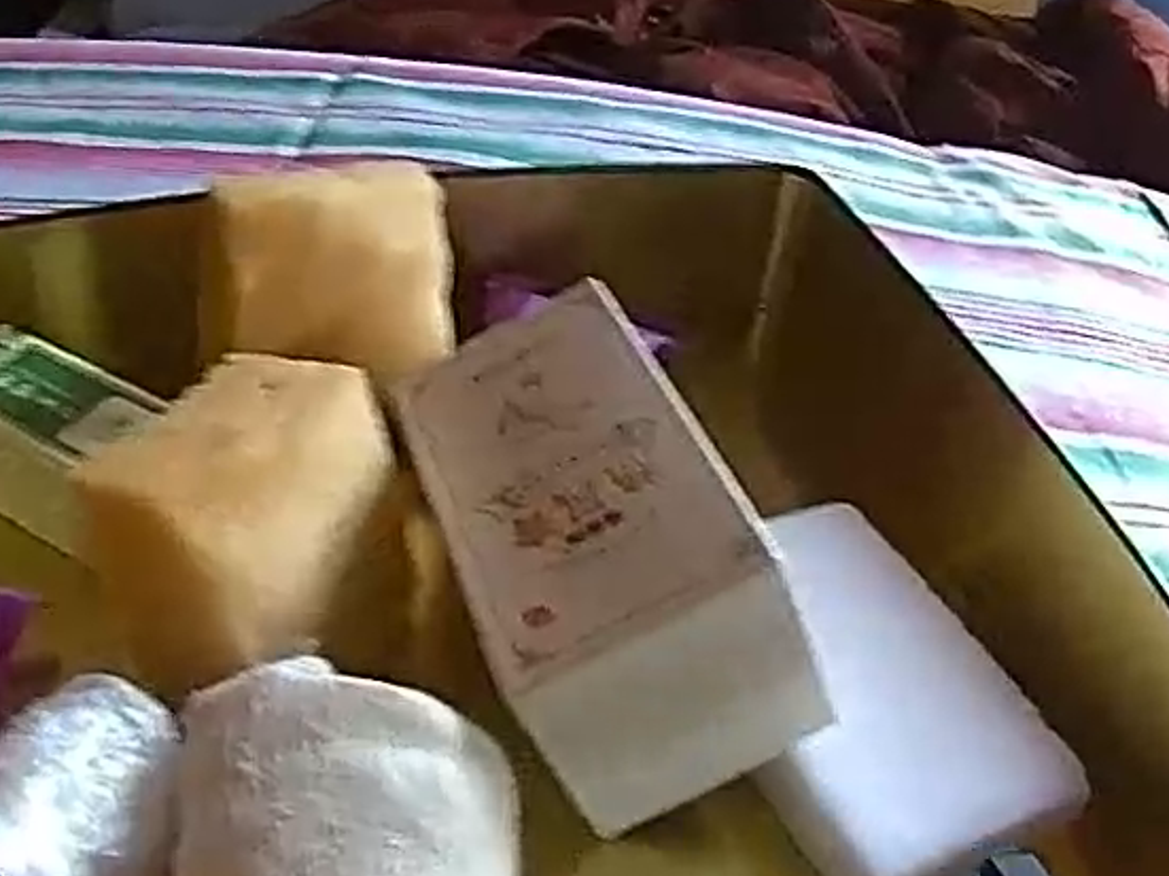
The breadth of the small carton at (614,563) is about 5.2 cm.
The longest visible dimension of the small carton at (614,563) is 10.6 cm.
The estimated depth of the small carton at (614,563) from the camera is 22.5 cm.
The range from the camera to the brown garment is 75.4 cm.
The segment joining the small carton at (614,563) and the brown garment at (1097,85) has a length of 71.4 cm.
